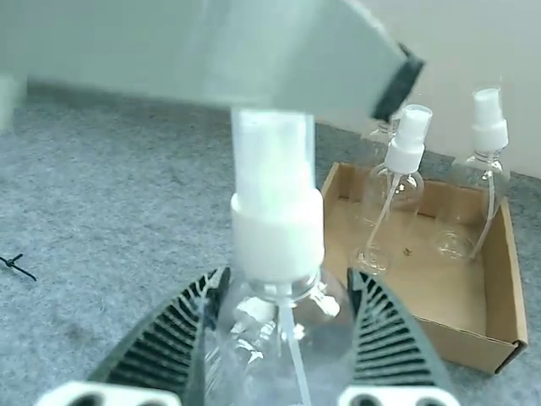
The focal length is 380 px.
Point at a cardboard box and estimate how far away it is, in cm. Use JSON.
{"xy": [467, 304], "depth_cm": 29.7}
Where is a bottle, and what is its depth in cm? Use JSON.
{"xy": [478, 178], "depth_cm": 28.6}
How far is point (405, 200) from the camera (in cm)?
27.3
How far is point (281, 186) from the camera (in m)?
0.091
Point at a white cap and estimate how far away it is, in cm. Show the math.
Pixel: (489, 126)
Opposite edges: (486, 89), (492, 151)
Size in the image = sqrt((492 - 486)**2 + (151 - 89)**2) = 62 px
Physical size ~ 4.2 cm
Depth = focal length * physical size / size in the image = 380 * 4.2 / 62 = 25.7 cm
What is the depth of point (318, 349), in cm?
10.6
